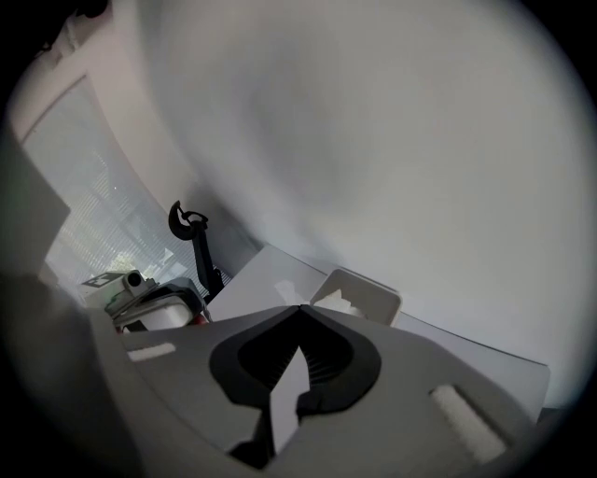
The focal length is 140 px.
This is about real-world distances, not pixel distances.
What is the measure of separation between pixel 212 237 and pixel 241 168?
97.2cm

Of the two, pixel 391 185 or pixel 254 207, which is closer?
pixel 391 185

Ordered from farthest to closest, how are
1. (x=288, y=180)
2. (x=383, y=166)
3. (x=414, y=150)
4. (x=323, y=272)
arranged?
(x=323, y=272)
(x=288, y=180)
(x=383, y=166)
(x=414, y=150)

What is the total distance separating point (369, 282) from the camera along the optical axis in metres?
0.210

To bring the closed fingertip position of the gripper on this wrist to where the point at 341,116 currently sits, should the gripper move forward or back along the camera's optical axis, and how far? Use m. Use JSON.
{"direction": "back", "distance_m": 0.022}

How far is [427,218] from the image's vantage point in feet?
0.305

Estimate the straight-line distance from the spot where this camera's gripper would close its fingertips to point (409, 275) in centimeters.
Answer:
15.1

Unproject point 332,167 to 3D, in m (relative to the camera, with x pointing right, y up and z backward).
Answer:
(0.032, 0.067, -0.126)

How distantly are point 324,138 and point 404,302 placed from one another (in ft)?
0.859

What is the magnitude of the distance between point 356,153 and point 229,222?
3.669 ft

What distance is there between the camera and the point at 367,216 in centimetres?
13.9

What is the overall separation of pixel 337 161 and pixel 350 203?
47 mm

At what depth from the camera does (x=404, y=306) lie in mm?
197

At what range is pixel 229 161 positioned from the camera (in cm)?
26.3

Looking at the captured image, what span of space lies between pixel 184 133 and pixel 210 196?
0.551 meters

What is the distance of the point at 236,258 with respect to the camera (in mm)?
1190

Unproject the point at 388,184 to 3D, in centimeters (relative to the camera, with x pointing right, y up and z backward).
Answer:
(7.3, 4.3, -10.0)

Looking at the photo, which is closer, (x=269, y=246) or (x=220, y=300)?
(x=220, y=300)

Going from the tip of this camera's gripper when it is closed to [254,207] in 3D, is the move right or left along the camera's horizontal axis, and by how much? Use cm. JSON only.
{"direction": "left", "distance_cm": 11.3}

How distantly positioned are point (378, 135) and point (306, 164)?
8.2cm

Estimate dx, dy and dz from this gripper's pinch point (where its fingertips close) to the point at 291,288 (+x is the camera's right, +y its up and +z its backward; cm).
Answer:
(-1.2, -8.1, -24.3)

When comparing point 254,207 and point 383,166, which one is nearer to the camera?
point 383,166

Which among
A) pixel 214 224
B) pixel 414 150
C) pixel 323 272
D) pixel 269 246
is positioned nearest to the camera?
pixel 414 150

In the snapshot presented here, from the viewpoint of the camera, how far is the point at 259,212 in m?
0.357

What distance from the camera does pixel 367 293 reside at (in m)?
0.207

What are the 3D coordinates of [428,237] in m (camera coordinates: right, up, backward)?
(0.118, -0.001, -0.102)

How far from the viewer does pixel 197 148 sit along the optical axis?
0.345 m
